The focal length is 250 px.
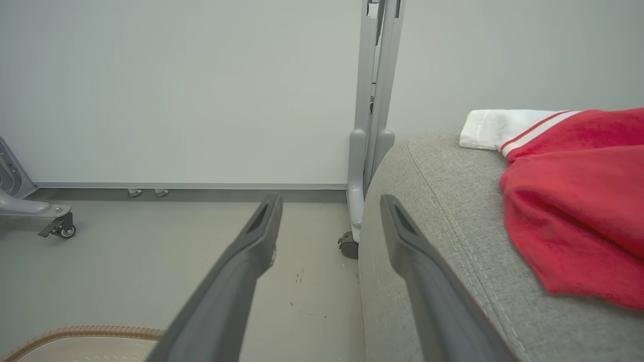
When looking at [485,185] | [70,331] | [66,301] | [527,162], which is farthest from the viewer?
[66,301]

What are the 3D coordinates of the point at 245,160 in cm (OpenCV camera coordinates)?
(-19.6, -5.0, 64.5)

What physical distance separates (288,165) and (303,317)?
0.359 m

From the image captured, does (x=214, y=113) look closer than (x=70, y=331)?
No

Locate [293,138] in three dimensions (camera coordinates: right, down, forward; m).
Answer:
(-0.067, -0.102, 0.611)

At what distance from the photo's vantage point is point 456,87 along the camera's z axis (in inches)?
21.19

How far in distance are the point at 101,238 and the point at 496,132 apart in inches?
33.35

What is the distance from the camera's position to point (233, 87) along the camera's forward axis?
0.548 m

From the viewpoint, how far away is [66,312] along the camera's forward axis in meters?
0.450

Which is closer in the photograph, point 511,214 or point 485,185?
point 511,214

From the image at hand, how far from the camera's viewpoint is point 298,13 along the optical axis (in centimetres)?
47.4

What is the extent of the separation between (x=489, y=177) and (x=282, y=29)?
1.528ft

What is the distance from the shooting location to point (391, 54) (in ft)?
1.670

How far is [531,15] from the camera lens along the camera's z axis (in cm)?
46.1

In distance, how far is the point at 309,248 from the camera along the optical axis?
0.581 metres

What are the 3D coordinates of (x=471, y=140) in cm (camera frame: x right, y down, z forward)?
(15.1, -4.0, 24.5)

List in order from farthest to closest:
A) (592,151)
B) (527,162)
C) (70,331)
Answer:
(70,331) → (527,162) → (592,151)

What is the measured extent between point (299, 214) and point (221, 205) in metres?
0.236

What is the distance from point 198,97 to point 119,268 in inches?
16.69

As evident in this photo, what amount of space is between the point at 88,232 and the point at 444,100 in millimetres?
953

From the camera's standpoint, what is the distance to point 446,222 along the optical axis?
0.620 feet

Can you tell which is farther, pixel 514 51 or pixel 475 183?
pixel 514 51

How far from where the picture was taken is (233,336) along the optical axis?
6.4 centimetres
